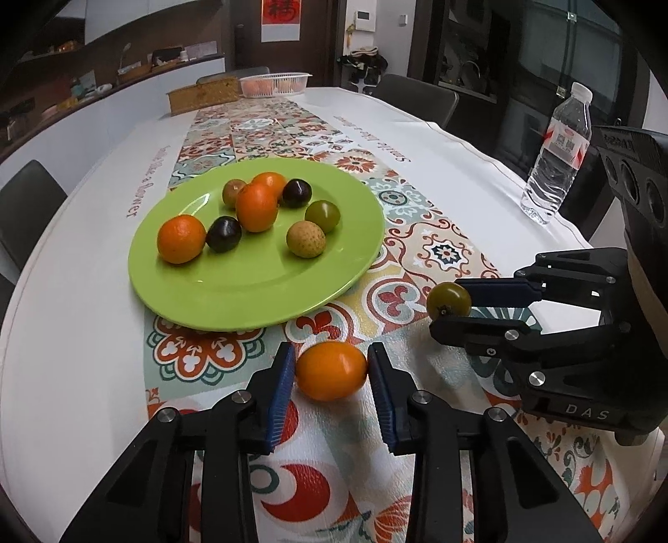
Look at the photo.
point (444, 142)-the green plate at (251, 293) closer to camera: the green plate at (251, 293)
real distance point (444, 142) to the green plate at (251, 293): 49 centimetres
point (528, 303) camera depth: 12 centimetres
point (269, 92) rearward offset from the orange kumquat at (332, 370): 55 centimetres
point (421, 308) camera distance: 17 centimetres
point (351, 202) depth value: 22 centimetres
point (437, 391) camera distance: 13 centimetres
